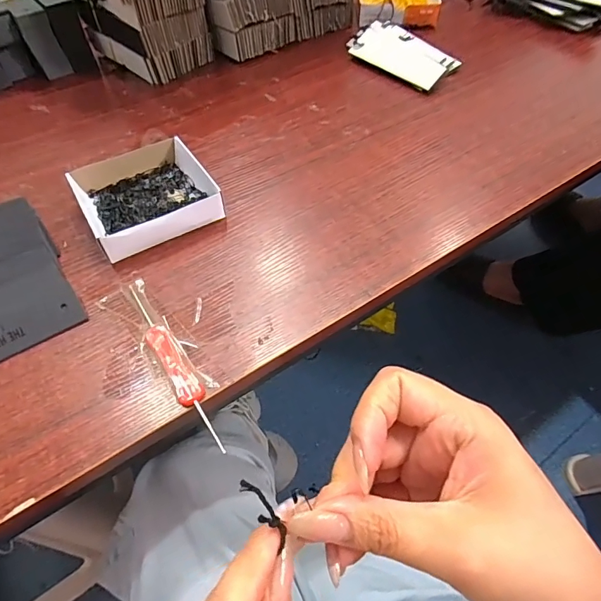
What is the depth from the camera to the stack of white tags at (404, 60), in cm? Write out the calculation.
Edges: (357, 32), (444, 75)
Real size across the view ≈ 12.1 cm
Size in the image = √((444 - 357)² + (75 - 32)²) = 97 px
Focal length ≈ 420 px
Depth = focal length × real size / size in the image = 420 × 12.1 / 97 = 52.4 cm
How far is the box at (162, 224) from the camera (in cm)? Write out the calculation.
Edges: (86, 220), (206, 170)
Real size across the view ≈ 11.4 cm
Size in the image = √((206 - 86)² + (220 - 170)²) = 130 px
Depth = focal length × real size / size in the image = 420 × 11.4 / 130 = 36.8 cm
